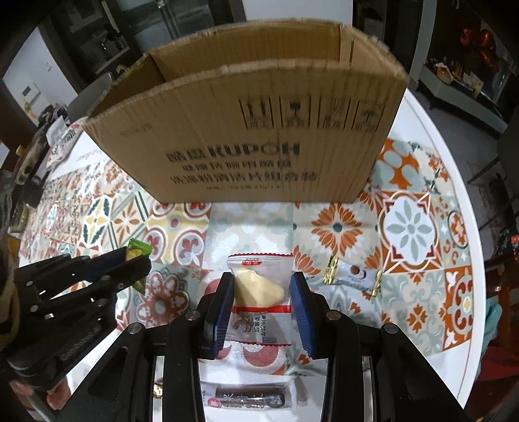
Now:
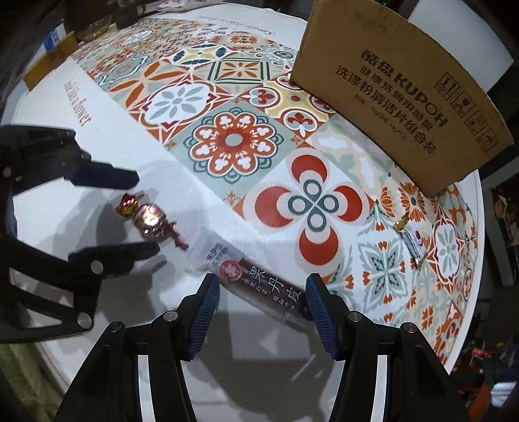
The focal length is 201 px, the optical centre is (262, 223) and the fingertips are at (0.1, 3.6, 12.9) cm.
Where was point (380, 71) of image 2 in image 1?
[195, 159]
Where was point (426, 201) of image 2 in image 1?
[354, 208]
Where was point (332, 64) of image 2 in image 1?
[165, 180]
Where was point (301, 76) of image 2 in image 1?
[163, 197]
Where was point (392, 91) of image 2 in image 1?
[223, 165]
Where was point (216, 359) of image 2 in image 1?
out of view
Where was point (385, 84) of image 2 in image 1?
[212, 165]
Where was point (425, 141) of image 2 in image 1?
[299, 176]
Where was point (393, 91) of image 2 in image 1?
[223, 164]
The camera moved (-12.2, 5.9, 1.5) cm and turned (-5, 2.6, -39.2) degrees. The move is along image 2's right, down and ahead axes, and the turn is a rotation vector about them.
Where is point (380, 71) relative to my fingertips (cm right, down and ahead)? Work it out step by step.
Same point in image 1: (195, 159)
Lens distortion: too large to triangulate
Estimated depth ≈ 12.2 cm
Right of the camera ≈ 11.2 cm
Down from the camera ≈ -14.4 cm
Offset = (right, down, depth) - fingertips = (11.2, -14.4, 12.2) - (0.1, 3.6, 12.9) = (11.1, -18.0, -0.7) cm
Is that point where the fingertips would close? no
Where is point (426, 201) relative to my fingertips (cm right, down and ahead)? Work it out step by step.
Same point in image 1: (354, 208)
Lens distortion: too large to triangulate
Estimated depth ≈ 18.9 cm
Right of the camera ≈ 20.6 cm
Down from the camera ≈ -2.8 cm
Offset = (right, down, depth) - fingertips = (20.6, -2.8, 18.9) - (0.1, 3.6, 12.9) = (20.5, -6.4, 6.0) cm
Is that point where the fingertips would close? no
